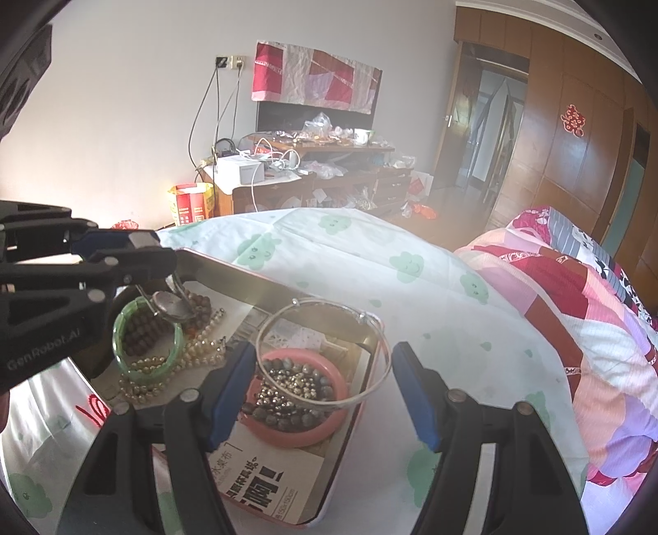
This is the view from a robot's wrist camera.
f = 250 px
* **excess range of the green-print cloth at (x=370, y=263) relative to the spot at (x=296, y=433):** 160mm.
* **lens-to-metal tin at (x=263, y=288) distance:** 205mm.
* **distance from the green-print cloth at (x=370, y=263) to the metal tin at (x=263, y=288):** 144mm.
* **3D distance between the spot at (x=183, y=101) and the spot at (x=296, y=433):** 1459mm.
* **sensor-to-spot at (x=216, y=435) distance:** 61mm.
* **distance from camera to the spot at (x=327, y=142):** 1168mm.
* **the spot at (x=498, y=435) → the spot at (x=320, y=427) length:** 115mm.
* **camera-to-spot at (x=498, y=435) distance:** 56mm.
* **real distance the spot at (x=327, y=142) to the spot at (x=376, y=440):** 1314mm.
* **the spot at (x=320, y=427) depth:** 144mm.
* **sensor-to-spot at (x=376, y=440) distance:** 147mm.
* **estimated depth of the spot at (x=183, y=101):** 911mm.
